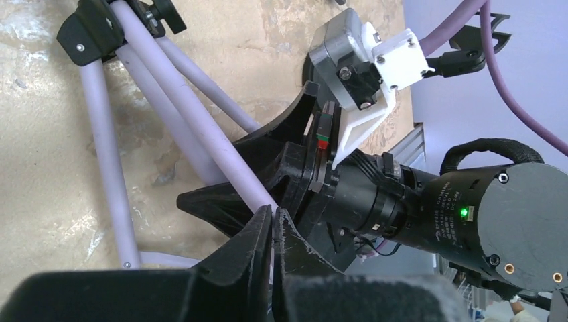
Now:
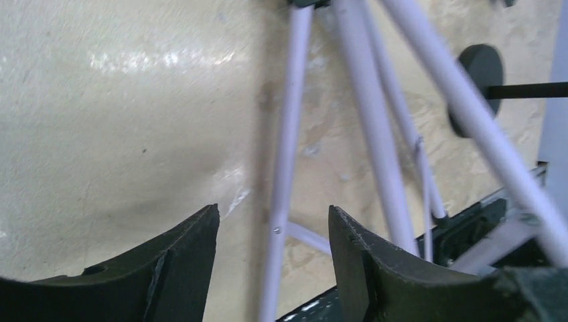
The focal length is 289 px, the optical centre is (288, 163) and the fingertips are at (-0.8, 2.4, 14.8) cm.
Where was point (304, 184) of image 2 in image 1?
[167, 209]
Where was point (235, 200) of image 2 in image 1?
[93, 242]
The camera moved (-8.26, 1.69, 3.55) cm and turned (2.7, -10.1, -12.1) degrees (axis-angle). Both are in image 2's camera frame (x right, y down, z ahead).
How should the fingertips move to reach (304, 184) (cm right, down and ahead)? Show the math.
Same point in image 1: (167, 209)
Lens distortion: small
With the camera's turn undone = (167, 209) rotated by (-2.7, 10.1, 12.1) degrees = (215, 200)
Parallax in x = 215 - 304 = -89 px
Pixels from centre = 215 - 288 = -73 px
Depth = (focal length × move right - pixels from centre × move ahead) / parallax = (289 × (-8.26) - (-73) × 3.55) / (-89) = (-2387.14 - (-259.15)) / (-89) = -2127.99 / (-89) = 23.9 cm
Right of the camera = (x - centre x) × depth / focal length = (304 - 288) × 23.9 / 289 = 1.3 cm
Down from the camera = (y - centre y) × depth / focal length = (184 - 163) × 23.9 / 289 = 1.7 cm
From the fingertips = (right, down, depth) - fingertips = (1.3, 1.7, 23.9) - (-0.8, 2.4, 14.8) = (2.1, -0.7, 9.1) cm
Would the fingertips close on that exact spot? no
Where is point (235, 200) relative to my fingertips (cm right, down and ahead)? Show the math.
Same point in image 1: (93, 242)
Lens distortion: small
With the camera's turn undone = (93, 242) rotated by (-2.7, 10.1, 12.1) degrees = (146, 214)
Parallax in x = 146 - 235 = -89 px
Pixels from centre = 146 - 288 = -142 px
Depth = (focal length × move right - pixels from centre × move ahead) / parallax = (289 × (-8.26) - (-142) × 3.55) / (-89) = (-2387.14 - (-504.1)) / (-89) = -1883.04 / (-89) = 21.2 cm
Right of the camera = (x - centre x) × depth / focal length = (235 - 288) × 21.2 / 289 = -3.9 cm
Down from the camera = (y - centre y) × depth / focal length = (200 - 163) × 21.2 / 289 = 2.7 cm
From the fingertips = (right, down, depth) - fingertips = (-3.9, 2.7, 21.2) - (-0.8, 2.4, 14.8) = (-3.1, 0.3, 6.4) cm
Would the fingertips close on that exact spot? no
